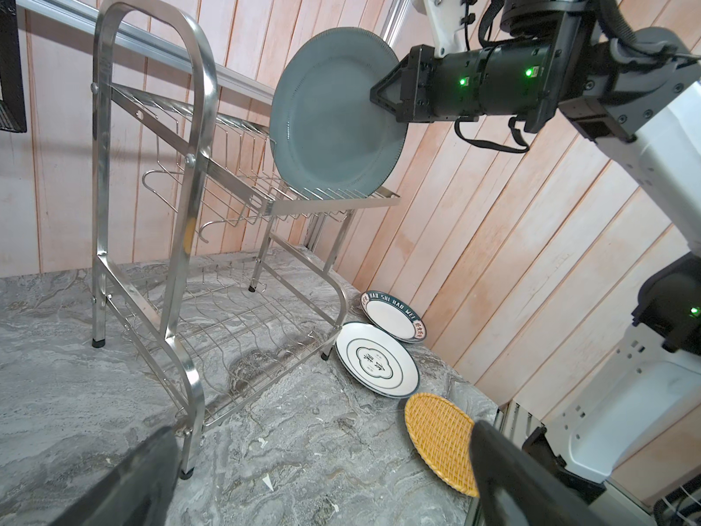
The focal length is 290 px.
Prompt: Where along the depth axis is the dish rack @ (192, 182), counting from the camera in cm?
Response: 22.7 cm

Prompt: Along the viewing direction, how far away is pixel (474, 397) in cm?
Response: 70.6 cm

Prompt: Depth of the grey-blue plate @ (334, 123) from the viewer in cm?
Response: 41.6 cm

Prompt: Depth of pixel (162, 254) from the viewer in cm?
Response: 63.9 cm

